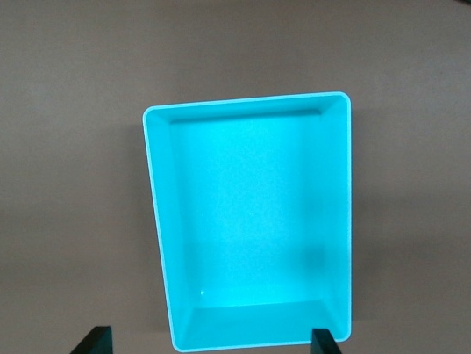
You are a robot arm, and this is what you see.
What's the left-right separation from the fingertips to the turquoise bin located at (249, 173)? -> 2.9 centimetres to the right.
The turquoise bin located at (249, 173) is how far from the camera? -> ~44.3 centimetres.
